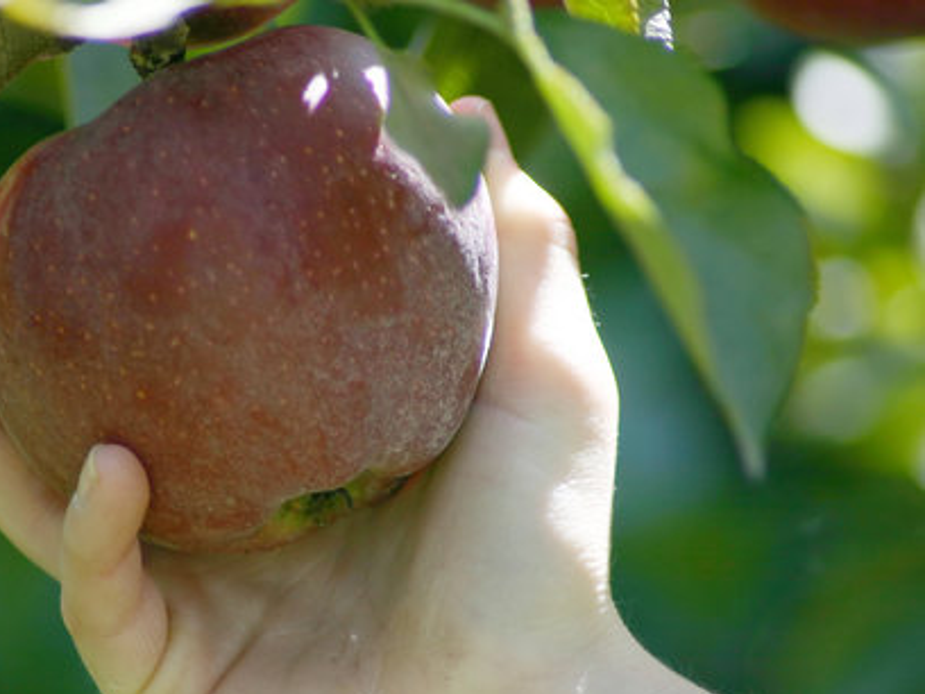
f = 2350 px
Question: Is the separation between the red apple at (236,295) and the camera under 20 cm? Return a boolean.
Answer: false

